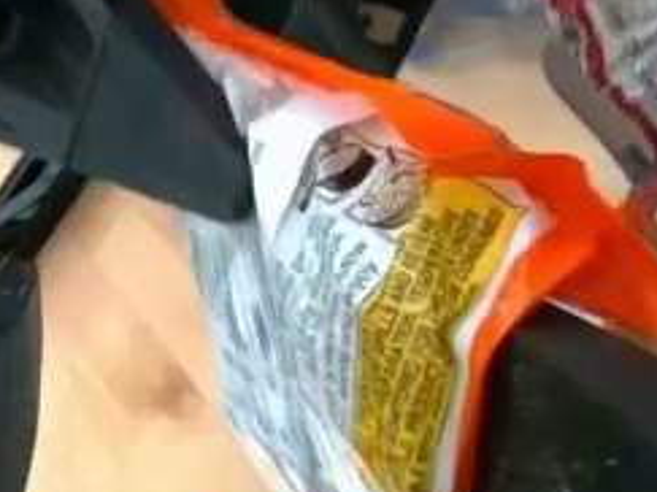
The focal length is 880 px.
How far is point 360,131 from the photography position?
10.6cm

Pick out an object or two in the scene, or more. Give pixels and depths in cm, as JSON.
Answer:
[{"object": "packet", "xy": [390, 317], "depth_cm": 9.8}]

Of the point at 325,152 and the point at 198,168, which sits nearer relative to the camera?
the point at 325,152

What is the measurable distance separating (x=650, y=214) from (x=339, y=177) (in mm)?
230

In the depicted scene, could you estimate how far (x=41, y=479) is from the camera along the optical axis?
54.4cm

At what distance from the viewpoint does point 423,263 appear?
95mm

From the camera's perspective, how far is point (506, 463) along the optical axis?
0.092 m

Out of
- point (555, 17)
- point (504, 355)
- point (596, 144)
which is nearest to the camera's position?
point (504, 355)

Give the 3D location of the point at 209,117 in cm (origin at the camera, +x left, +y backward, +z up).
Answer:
(1.7, -12.8, 1.9)

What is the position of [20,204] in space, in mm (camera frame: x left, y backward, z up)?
(226, -622, 30)

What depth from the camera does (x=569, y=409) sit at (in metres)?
0.081

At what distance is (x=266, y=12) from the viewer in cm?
18.6

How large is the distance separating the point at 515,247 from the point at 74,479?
48.9 cm

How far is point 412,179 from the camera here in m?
0.099

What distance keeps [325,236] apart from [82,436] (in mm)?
473

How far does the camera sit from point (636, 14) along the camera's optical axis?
1.013ft

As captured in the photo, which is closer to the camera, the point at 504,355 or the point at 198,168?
the point at 504,355

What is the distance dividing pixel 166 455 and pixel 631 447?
44.5 centimetres
